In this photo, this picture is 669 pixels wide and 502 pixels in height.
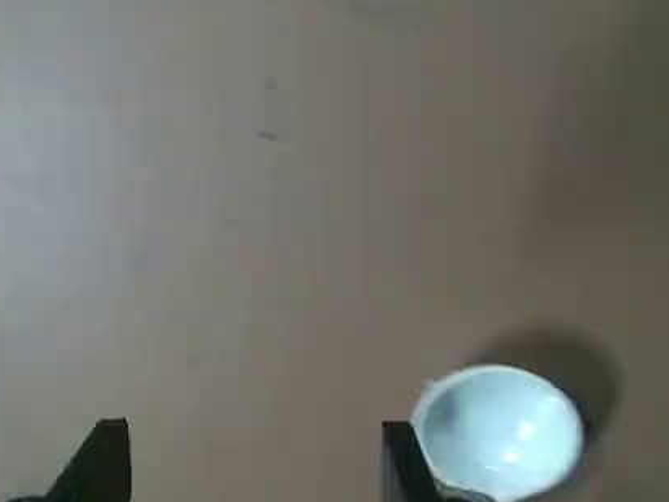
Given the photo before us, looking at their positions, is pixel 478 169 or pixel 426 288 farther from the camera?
pixel 426 288

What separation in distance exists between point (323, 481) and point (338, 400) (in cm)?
4.9

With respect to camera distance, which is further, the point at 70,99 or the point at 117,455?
the point at 70,99

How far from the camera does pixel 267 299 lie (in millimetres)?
283

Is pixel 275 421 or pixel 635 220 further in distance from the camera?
pixel 275 421

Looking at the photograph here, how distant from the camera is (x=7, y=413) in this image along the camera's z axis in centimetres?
32.7

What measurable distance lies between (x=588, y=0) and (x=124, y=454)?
0.208m

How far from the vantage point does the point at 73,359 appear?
0.309 m

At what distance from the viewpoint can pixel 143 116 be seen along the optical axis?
0.844ft

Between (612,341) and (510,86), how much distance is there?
0.116 meters

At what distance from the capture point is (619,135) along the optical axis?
0.239m

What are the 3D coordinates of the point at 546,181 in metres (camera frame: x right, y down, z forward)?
(0.082, -0.027, 0.249)

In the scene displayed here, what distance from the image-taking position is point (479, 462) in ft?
0.936

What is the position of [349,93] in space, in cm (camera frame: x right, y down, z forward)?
(0.6, -6.2, 24.4)

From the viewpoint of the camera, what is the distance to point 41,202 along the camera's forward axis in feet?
0.912

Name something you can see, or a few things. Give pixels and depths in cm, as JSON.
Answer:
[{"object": "cup", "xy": [502, 432], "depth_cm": 28.1}]

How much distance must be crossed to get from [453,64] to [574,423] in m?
0.150

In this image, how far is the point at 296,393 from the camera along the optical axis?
30.0 centimetres
